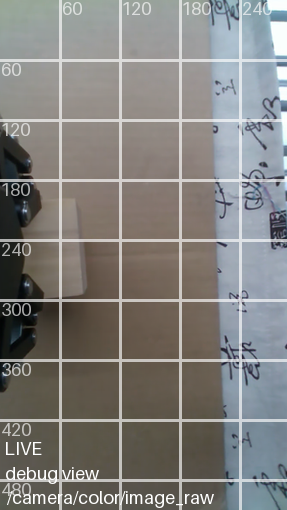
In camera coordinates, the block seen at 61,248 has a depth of 190 millimeters.
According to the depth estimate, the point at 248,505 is 329 millimeters from the camera.
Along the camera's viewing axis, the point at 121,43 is 318 millimeters out.
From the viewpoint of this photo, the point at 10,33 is 308 millimeters away.
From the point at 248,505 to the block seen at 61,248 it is 289 millimeters.
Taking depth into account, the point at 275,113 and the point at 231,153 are 46 millimeters apart.
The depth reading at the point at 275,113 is 317 millimeters.
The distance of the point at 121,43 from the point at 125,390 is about 285 millimeters.
